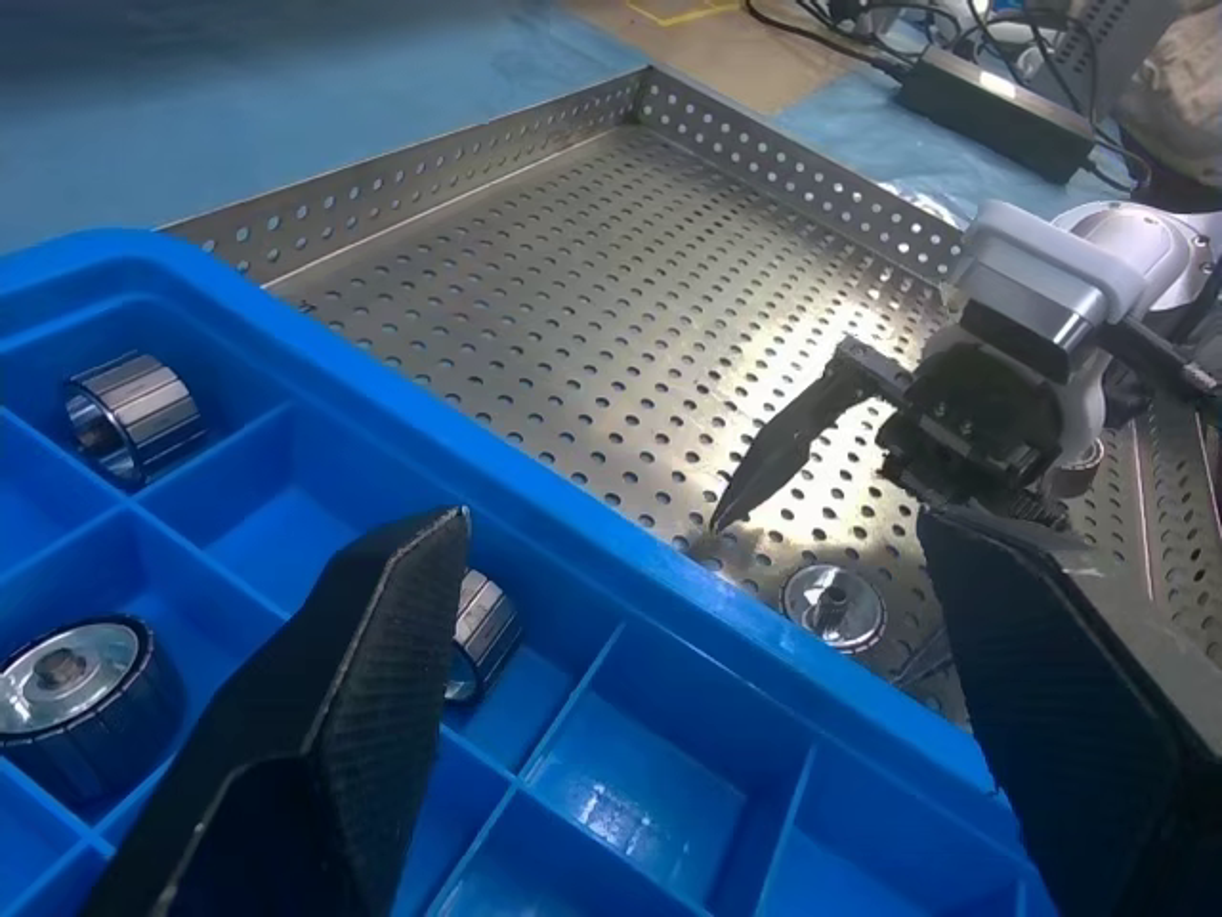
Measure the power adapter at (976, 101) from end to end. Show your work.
Real size ≈ 20.1 cm
Endpoints: (912, 69), (1087, 159)
Apparent size = √((1087 - 912)² + (159 - 69)²) = 197 px
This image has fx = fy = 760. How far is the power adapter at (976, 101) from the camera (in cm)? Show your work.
Depth = focal length × real size / apparent size = 760 × 20.1 / 197 = 77.5 cm
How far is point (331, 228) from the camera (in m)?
0.33
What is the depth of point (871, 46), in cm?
93.9
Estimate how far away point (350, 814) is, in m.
0.06
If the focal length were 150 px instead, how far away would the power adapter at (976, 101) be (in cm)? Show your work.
Depth = focal length × real size / apparent size = 150 × 20.1 / 197 = 15.3 cm
